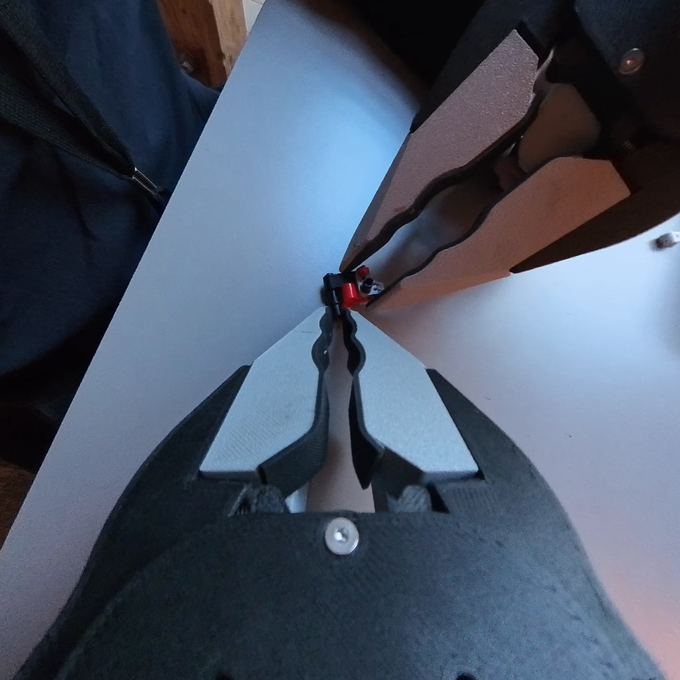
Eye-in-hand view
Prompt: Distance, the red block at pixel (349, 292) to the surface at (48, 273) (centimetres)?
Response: roughly 15.7 centimetres

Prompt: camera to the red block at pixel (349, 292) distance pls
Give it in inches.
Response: I'd estimate 5.6 inches.

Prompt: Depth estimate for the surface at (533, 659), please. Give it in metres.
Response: The camera is 0.038 metres from the surface at (533, 659).

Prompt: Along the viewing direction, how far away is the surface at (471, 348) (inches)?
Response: It's roughly 6.4 inches from the lens.

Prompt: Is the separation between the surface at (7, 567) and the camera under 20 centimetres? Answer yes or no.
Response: Yes.

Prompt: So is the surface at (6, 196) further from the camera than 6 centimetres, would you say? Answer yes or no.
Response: Yes.

